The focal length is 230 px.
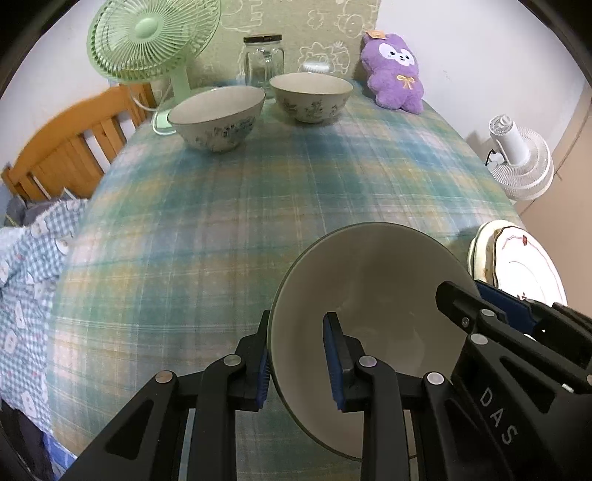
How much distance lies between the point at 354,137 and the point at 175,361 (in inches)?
14.05

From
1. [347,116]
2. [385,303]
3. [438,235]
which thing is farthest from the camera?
[347,116]

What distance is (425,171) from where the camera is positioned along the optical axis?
0.893ft

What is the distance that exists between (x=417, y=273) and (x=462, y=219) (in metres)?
0.182

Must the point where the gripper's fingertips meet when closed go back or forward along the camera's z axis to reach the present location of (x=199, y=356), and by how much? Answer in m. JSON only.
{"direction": "forward", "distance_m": 0.023}

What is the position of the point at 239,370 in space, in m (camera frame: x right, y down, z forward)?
(-0.020, 0.039, 0.070)

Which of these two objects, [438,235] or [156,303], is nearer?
[156,303]

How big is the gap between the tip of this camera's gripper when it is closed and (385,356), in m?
0.070

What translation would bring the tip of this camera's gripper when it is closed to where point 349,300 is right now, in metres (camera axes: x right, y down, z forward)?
(0.031, -0.009, 0.006)

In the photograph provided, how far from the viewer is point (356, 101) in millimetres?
382

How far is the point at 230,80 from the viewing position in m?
0.418

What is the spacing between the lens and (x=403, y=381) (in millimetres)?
66

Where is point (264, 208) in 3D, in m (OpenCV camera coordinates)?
(-0.034, -0.051, 0.225)

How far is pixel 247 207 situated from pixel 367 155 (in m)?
0.179

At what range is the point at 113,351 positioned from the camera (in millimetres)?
145

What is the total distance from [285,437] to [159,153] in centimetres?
39.2

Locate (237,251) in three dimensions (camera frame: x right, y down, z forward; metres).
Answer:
(-0.055, -0.006, 0.200)

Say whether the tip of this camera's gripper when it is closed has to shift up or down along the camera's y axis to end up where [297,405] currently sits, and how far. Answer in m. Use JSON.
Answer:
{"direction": "down", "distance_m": 0.026}

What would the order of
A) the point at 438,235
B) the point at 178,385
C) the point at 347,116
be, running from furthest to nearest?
the point at 347,116 > the point at 438,235 > the point at 178,385

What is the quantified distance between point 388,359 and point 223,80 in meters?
0.636

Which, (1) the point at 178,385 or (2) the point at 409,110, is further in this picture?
(2) the point at 409,110

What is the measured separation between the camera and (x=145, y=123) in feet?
1.132

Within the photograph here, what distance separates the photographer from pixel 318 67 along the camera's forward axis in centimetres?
32.0

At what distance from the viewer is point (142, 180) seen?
0.251 meters

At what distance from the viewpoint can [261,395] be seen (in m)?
0.065

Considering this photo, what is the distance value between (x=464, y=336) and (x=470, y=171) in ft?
1.097
